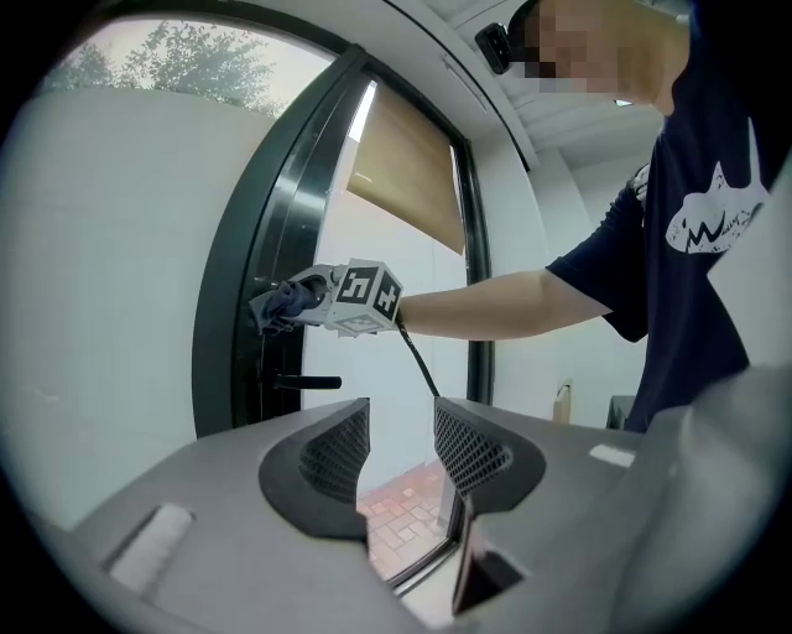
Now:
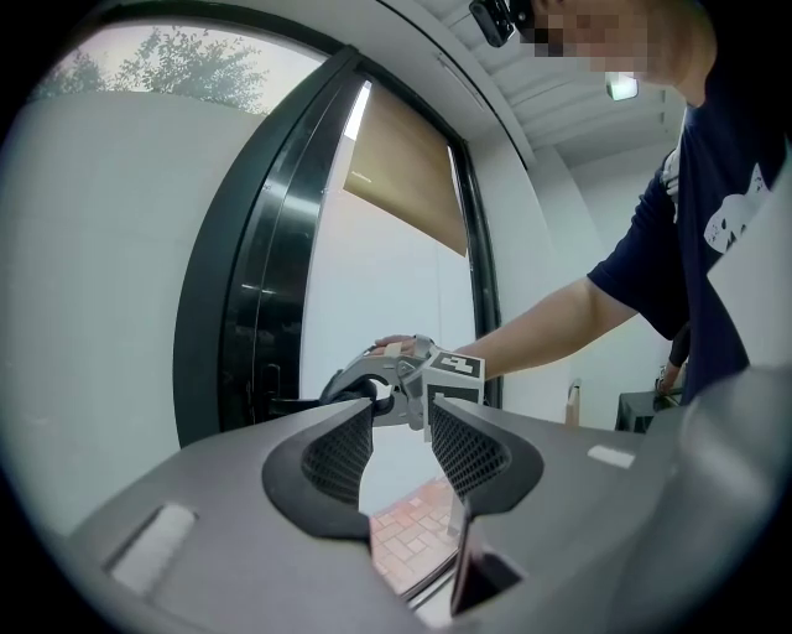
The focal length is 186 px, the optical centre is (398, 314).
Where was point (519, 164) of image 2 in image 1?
[520, 165]
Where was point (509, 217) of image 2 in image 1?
[507, 218]
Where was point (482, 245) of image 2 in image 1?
[479, 244]
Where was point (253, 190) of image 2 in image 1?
[265, 190]
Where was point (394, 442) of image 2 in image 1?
[387, 426]
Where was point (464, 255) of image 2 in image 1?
[461, 253]
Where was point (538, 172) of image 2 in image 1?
[540, 174]
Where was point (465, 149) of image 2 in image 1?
[468, 149]
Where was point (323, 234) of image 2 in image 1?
[327, 232]
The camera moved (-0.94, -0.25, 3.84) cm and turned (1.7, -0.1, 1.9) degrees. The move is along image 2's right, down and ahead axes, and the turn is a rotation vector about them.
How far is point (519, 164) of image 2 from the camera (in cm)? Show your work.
In image 1: (520, 165)
Lens distortion: too large to triangulate
Depth ≈ 75.4 cm
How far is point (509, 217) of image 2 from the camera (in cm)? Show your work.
In image 1: (507, 218)
Lens distortion: too large to triangulate
Depth ≈ 79.4 cm
